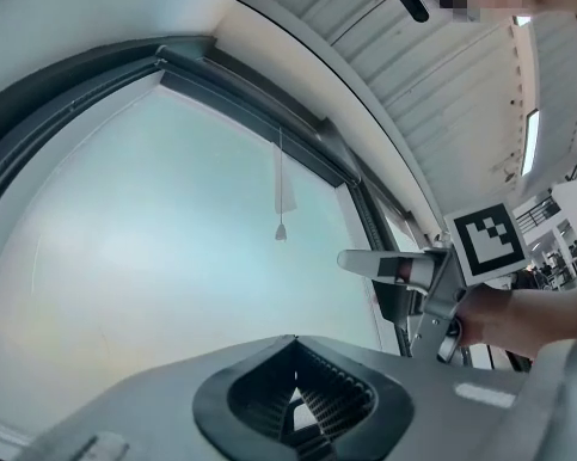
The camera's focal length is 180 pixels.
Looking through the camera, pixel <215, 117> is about 0.448m away.
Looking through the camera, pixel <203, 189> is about 0.308m away.
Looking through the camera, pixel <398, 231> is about 1.288m away.
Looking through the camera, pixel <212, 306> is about 0.215m away.
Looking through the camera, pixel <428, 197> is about 2.006m away.
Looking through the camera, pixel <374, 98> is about 1.110m away.
